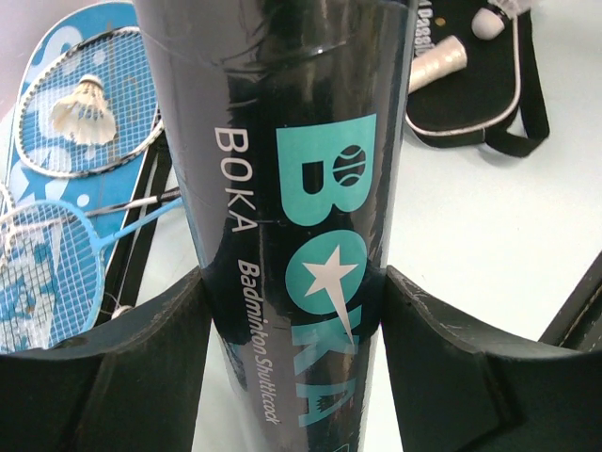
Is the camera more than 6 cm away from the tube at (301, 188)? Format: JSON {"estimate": true}
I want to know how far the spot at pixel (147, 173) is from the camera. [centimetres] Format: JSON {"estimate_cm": 42}
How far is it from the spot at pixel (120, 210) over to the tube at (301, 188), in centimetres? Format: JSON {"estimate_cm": 39}
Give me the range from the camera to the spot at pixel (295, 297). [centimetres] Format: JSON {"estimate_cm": 10}
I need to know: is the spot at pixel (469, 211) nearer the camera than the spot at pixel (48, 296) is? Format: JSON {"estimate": true}
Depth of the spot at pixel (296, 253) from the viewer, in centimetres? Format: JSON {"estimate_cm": 10}
